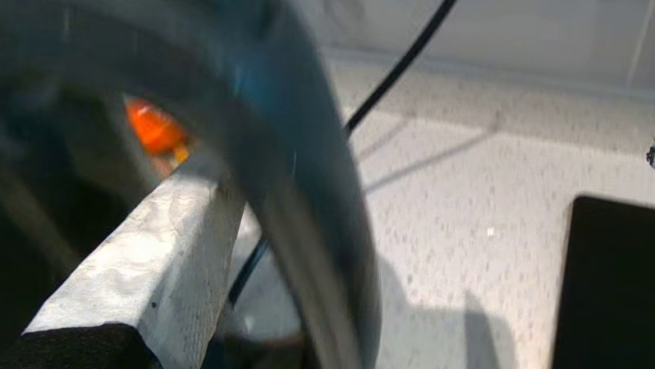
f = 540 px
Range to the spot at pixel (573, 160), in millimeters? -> 362mm.
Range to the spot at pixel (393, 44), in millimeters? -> 425mm.
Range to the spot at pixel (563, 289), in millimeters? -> 290mm.
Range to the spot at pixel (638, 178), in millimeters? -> 340mm.
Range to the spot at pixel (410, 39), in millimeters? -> 413mm.
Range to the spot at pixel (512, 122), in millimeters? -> 391mm.
